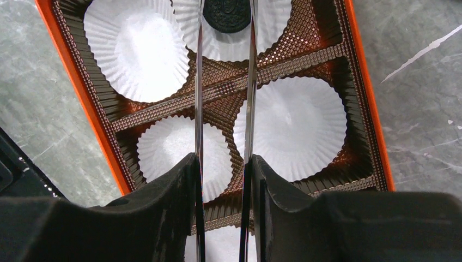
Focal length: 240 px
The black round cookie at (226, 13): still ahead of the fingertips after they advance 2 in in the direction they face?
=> Yes.
